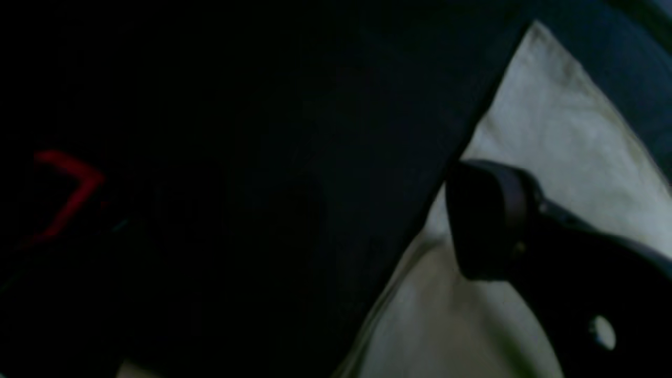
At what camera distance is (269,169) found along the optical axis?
0.584 ft

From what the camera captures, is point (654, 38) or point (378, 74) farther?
point (654, 38)

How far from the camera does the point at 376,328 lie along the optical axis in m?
0.182

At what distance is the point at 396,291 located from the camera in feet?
0.620

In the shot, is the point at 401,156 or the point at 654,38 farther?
the point at 654,38

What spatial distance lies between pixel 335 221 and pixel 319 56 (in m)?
0.113

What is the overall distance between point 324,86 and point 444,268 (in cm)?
15.0

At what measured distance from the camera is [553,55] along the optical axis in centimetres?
25.1

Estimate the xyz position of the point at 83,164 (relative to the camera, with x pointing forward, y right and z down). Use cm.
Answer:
(15.2, -13.9, -1.5)

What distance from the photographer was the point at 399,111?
206mm

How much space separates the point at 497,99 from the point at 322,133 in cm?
14.8

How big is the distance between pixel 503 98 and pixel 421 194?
11.1 centimetres

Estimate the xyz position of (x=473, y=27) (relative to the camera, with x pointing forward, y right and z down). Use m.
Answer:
(0.233, 0.108, -0.135)

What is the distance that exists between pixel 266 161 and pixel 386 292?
11.4cm

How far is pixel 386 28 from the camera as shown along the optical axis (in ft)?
0.695

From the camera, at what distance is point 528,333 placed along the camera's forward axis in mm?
204

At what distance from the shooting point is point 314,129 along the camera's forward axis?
0.188 meters

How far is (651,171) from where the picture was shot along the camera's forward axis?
0.269m

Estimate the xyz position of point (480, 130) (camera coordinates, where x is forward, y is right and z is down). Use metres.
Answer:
(0.221, 0.108, -0.047)

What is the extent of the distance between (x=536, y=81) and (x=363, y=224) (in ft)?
0.648

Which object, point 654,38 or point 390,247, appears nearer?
point 390,247
